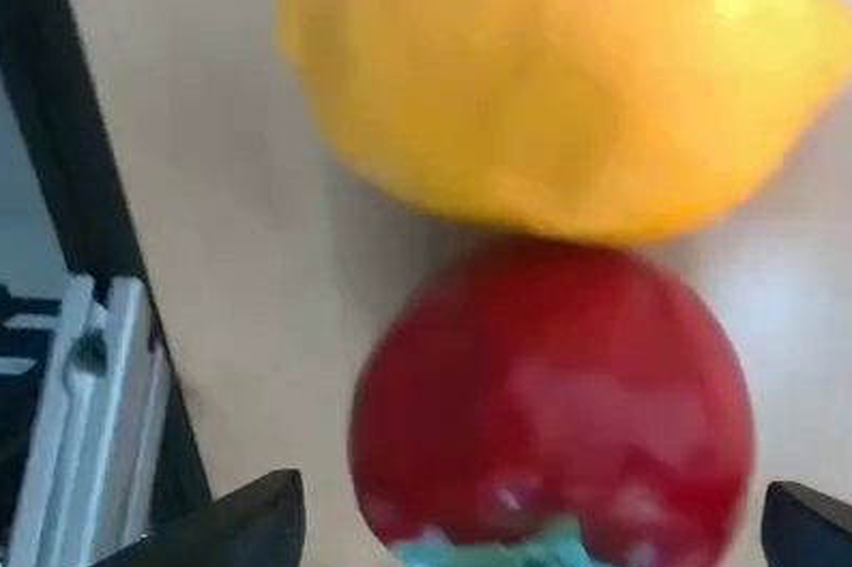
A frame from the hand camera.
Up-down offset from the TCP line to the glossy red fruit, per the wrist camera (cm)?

2 cm up

